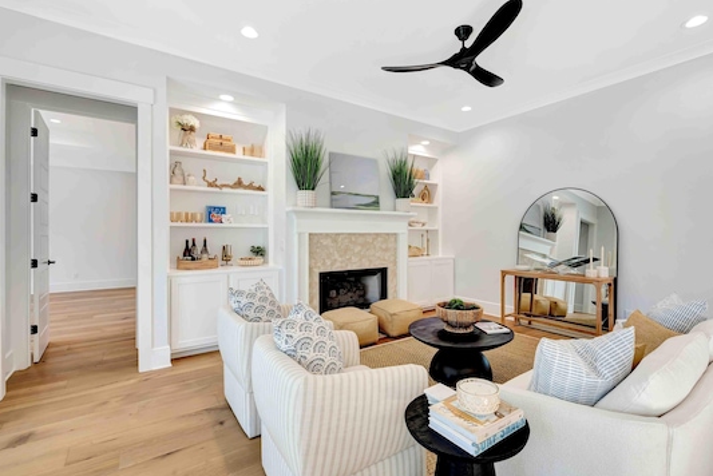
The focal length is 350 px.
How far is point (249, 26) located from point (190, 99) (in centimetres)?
116

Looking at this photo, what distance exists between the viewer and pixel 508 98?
14.1 ft

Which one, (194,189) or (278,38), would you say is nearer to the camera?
(278,38)

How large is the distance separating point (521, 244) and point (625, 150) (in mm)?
1586

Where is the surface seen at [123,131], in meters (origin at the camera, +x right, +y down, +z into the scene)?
(-3.66, -1.68, 5.92)

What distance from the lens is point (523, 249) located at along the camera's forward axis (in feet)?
14.8

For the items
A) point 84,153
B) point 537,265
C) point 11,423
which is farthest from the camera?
point 84,153

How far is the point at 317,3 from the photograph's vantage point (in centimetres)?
265

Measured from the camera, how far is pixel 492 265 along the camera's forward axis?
16.2 ft

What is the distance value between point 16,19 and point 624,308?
598 cm

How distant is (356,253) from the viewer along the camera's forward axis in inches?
177

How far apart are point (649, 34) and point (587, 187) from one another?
1.62 m

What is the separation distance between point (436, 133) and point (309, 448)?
492 centimetres

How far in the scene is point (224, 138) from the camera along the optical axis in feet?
13.2

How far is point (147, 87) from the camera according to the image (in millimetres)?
3242

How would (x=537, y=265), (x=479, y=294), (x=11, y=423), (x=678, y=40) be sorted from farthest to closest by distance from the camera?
(x=479, y=294) → (x=537, y=265) → (x=678, y=40) → (x=11, y=423)

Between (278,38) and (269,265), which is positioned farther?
(269,265)

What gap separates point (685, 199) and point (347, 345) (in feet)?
11.7

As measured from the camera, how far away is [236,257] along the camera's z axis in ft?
14.0

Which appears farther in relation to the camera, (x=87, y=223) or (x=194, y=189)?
(x=87, y=223)

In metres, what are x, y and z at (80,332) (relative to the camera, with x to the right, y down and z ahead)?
(-3.28, 1.14, 4.44)

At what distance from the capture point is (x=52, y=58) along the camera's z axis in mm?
2920

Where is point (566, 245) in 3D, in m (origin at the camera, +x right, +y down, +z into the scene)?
(2.62, 0.09, 4.08)
